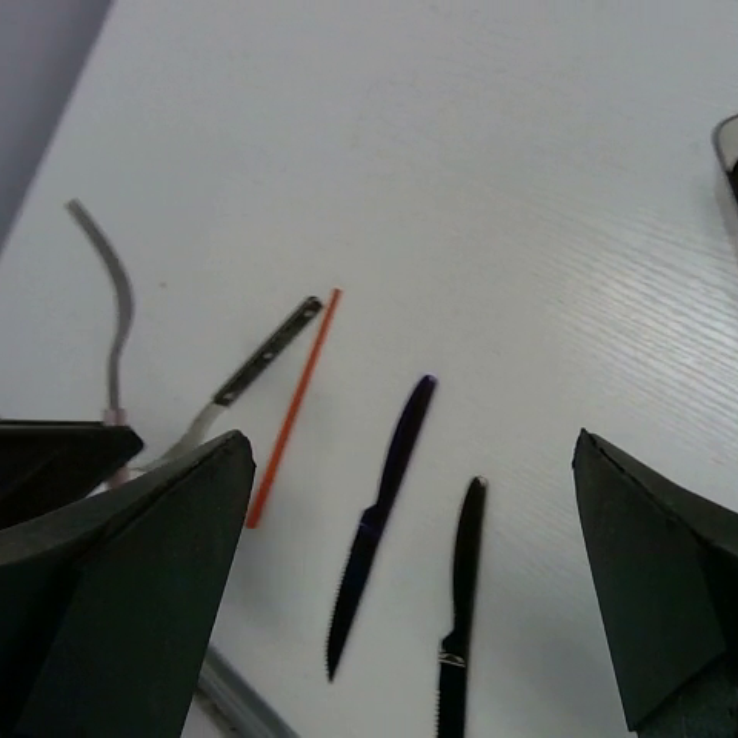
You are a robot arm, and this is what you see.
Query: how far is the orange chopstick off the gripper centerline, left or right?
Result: 0.091 m left
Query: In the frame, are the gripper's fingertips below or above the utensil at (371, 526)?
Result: above
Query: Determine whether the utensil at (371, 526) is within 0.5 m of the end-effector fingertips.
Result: yep
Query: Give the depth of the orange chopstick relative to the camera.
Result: 0.446 m
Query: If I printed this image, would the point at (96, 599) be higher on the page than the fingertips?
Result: nope
